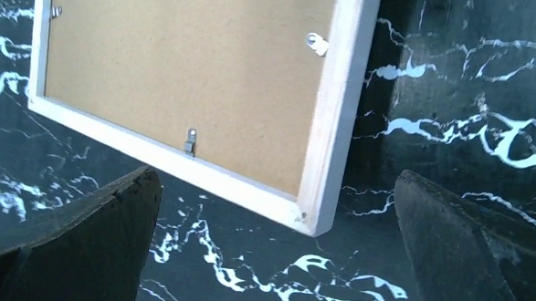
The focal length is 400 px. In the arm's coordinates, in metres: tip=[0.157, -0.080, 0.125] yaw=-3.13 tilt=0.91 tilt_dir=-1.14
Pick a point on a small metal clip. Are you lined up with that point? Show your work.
Small metal clip: pixel (189, 147)
Where the gripper would land if it went straight down: (330, 156)
Gap right in the picture: about -0.113 m
Gap up in the picture: about -0.004 m
Picture right, in the arm's axes = (cos(yaw), sin(yaw)) = (cos(-3.13), sin(-3.13)) = (-1.000, -0.012)
Picture up, in the arm's axes = (-sin(yaw), cos(yaw)) = (0.012, -1.000)
Move = gap right * picture right + gap up * picture up = -0.113 * (-1.000, -0.012) + (-0.004) * (0.012, -1.000) = (0.113, 0.005) m
New position = tip + move = (0.157, -0.080) + (0.113, 0.005) = (0.270, -0.075) m
Distance to move = sqrt(0.113^2 + 0.005^2) = 0.113 m
Lined up (within 0.02 m)? 0.113 >= 0.02, so no
